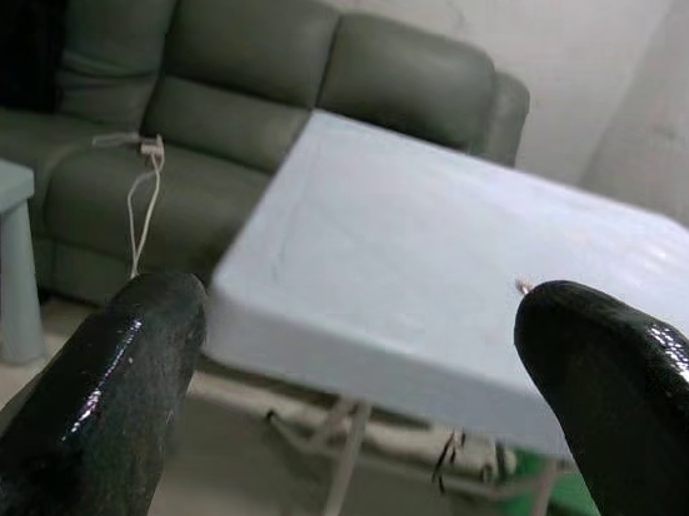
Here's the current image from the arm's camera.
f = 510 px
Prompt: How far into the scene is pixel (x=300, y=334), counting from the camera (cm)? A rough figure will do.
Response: 31

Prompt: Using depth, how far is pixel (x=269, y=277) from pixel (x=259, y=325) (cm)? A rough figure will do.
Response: 4

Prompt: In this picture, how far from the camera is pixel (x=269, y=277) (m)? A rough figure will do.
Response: 0.33

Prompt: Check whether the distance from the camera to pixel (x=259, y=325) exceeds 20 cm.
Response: yes

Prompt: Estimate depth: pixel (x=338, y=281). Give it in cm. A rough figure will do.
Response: 35

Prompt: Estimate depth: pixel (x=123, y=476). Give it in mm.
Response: 65

